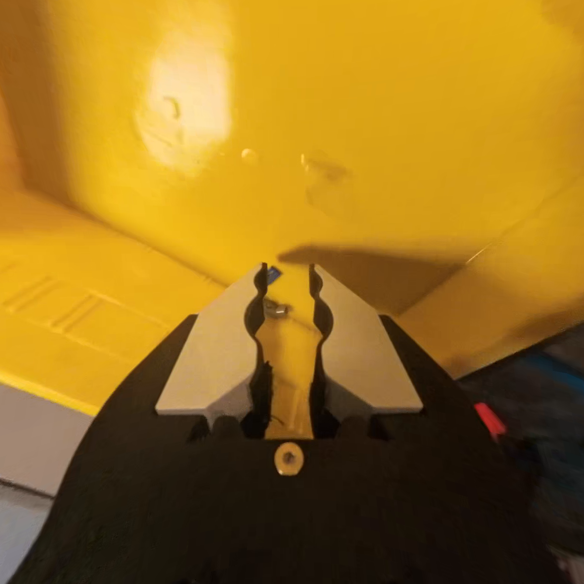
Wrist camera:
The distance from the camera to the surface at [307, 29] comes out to 0.09 meters.
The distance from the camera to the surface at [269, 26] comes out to 0.10 meters.
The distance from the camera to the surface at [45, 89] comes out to 0.12 meters.
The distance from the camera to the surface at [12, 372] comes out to 0.11 meters.
